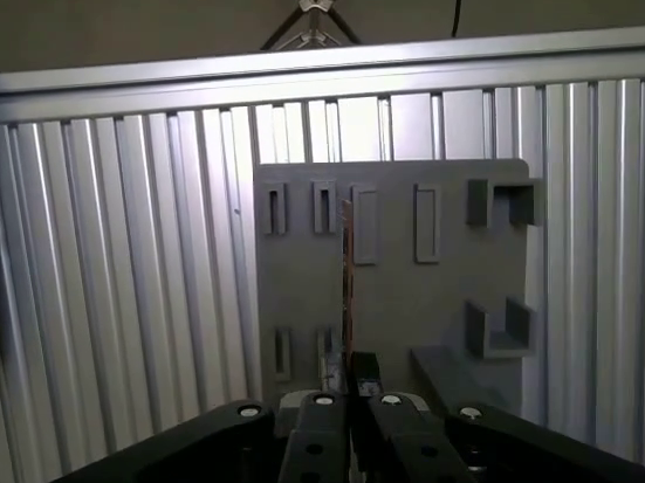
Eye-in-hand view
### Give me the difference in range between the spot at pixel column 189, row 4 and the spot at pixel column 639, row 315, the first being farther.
66.5 centimetres

